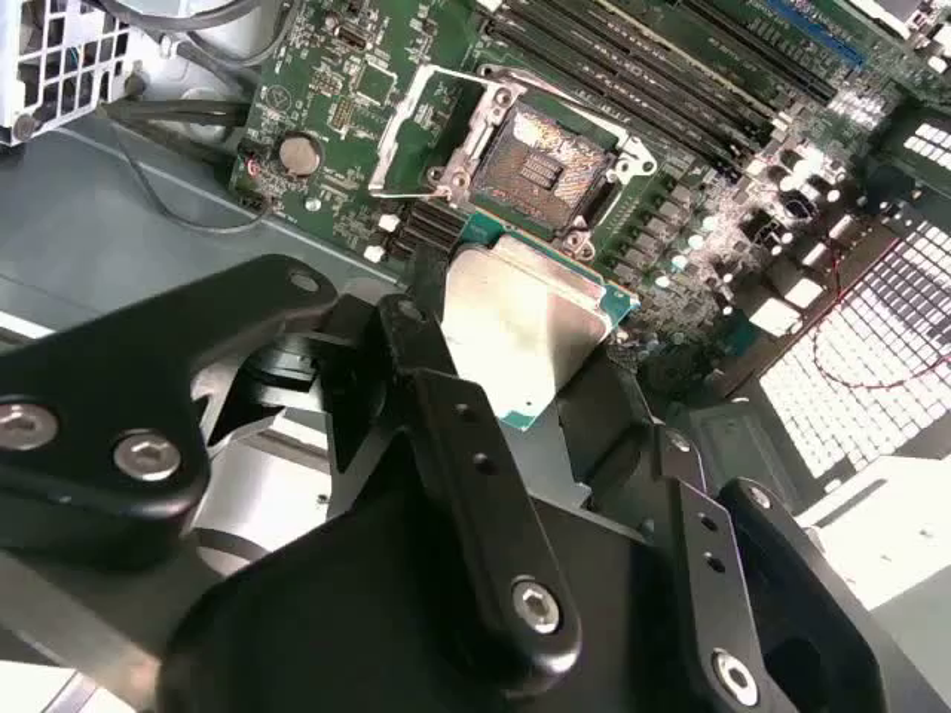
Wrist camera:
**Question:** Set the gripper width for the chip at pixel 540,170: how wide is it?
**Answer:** Around 5.8 cm across.

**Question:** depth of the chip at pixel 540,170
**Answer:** It's 30.3 cm away.

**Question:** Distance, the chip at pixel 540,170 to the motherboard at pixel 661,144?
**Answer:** Approximately 6.2 cm.

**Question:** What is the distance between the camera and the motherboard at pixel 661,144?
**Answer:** 29.5 cm from the camera.

